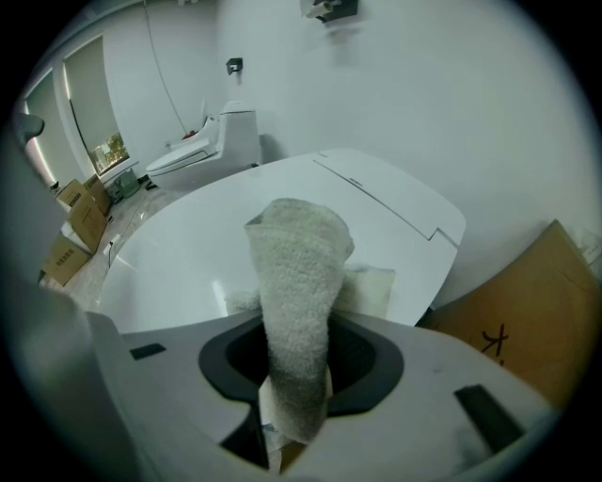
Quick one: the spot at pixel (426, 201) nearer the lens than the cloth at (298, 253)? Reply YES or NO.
NO
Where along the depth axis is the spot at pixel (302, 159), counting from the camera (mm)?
Looks like 342 mm.
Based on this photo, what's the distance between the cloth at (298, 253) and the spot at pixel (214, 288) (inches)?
They're about 4.7 in apart.
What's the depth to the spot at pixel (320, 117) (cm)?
The spot at pixel (320, 117) sits about 54.3 cm away.
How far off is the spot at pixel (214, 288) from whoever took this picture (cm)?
I'd say 13.6 cm.
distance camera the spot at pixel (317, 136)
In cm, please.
Approximately 61.6 cm.
